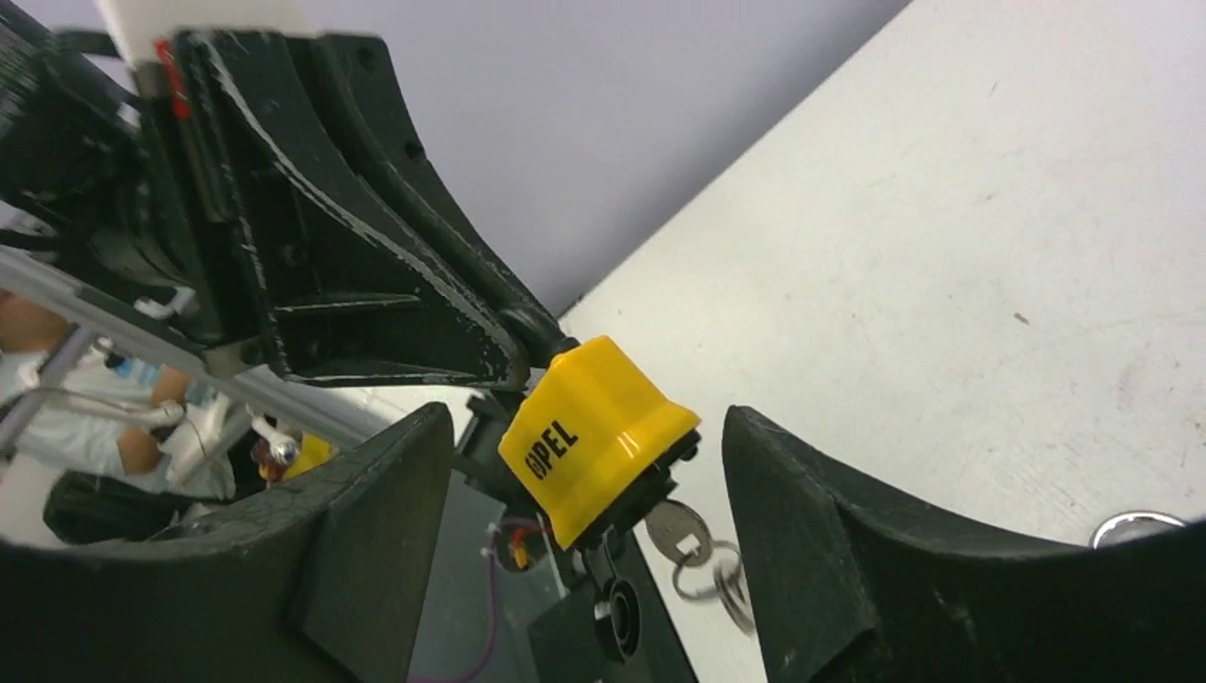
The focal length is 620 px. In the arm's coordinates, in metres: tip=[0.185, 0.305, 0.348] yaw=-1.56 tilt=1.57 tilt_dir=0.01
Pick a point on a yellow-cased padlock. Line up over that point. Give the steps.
Yellow-cased padlock: at (596, 426)
Going straight down, the gripper lands at: (586, 416)
Offset right in the image ~ 0.006 m
Offset up in the image ~ -0.007 m
Image right, in the arm's axes = (cos(yaw), sin(yaw)) = (cos(-1.56), sin(-1.56)) = (0.011, -1.000)
Image up, in the arm's axes = (-sin(yaw), cos(yaw)) = (1.000, 0.011)
Move = offset right * image right + offset up * image up = 0.006 * (0.011, -1.000) + (-0.007) * (1.000, 0.011) = (-0.007, -0.006) m
Goal = tip + move = (0.185, 0.305) + (-0.007, -0.006) = (0.178, 0.299) m
Length of the move = sqrt((-0.007)**2 + (-0.006)**2) = 0.009 m
Already lined up (within 0.02 m)? 0.009 < 0.02, so yes
